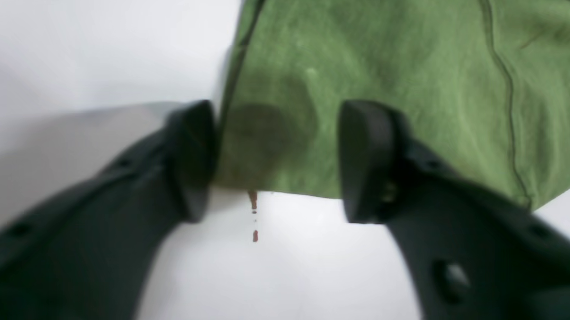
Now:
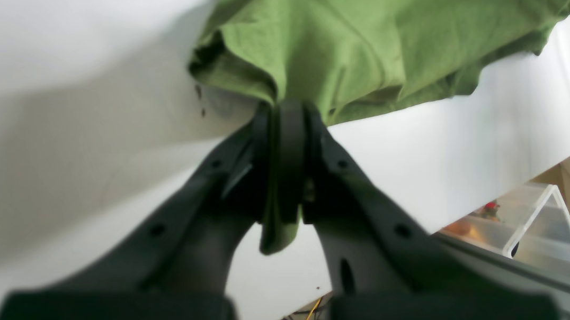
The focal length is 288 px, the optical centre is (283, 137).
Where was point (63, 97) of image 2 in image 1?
[2, 204]
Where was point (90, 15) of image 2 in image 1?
[70, 58]
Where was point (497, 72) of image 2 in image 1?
out of view
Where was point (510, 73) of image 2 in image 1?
out of view
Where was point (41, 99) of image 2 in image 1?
out of view
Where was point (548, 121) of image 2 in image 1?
out of view
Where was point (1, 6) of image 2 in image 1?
out of view
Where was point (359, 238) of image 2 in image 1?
on the gripper
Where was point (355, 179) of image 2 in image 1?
on the gripper
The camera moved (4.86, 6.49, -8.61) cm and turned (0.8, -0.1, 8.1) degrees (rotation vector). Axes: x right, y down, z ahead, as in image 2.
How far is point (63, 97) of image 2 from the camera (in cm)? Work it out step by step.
Same point in image 1: (2, 204)
Lens distortion: small
Corrected for the turn = (2, 204) rotated by (-0.8, 0.1, -8.1) degrees = (14, 247)
Parallax in y = 247 - 97 = 150 px
Pixels from centre = 247 - 137 = 110 px
Depth = (focal length · move down - pixels from centre · move ahead) / parallax = (288 · 6.49 - 110 · (-8.61)) / 150 = (1869.12 - (-947.1)) / 150 = 2816.22 / 150 = 18.8 cm
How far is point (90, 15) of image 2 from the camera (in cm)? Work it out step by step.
Same point in image 1: (70, 58)
Lens distortion: small
Corrected for the turn = (70, 58) rotated by (-0.8, 0.1, -8.1) degrees = (63, 93)
Parallax in y = 93 - 15 = 78 px
Pixels from centre = 93 - 137 = -44 px
Depth = (focal length · move down - pixels from centre · move ahead) / parallax = (288 · 6.49 - (-44) · (-8.61)) / 78 = (1869.12 - 378.84) / 78 = 1490.28 / 78 = 19.1 cm
